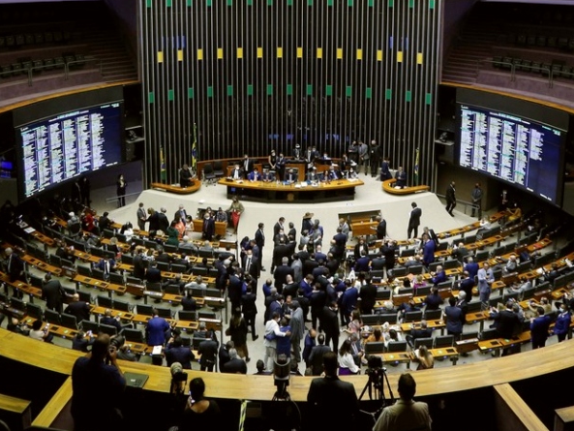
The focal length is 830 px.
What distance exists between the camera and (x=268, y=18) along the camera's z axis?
26855 mm

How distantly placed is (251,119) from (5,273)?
11989 mm

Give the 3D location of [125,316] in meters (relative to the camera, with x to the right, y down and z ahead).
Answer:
(-3.01, 1.87, 15.51)

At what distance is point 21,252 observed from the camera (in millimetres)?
18563

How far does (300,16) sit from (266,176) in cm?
589

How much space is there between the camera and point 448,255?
19263mm

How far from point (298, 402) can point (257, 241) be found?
12920 millimetres

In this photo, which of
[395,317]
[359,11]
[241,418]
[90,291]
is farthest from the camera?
[359,11]

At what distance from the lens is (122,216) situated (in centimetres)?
2373

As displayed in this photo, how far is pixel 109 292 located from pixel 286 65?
510 inches

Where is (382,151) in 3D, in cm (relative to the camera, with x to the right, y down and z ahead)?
(309, -206, 2681)

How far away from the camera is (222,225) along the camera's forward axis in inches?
851

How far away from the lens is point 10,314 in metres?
14.7

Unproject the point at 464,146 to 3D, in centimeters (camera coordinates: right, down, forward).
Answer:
(503, -195, 2358)

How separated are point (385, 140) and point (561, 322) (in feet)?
43.2

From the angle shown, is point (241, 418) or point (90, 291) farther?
point (90, 291)

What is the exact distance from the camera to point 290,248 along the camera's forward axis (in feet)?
61.1

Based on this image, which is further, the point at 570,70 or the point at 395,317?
the point at 570,70

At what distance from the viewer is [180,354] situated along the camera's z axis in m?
12.0

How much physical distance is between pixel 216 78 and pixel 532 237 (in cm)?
1171

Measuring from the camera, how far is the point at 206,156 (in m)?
27.2

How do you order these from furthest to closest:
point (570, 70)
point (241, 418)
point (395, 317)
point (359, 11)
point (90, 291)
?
point (359, 11), point (570, 70), point (90, 291), point (395, 317), point (241, 418)

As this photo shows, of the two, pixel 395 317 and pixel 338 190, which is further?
pixel 338 190
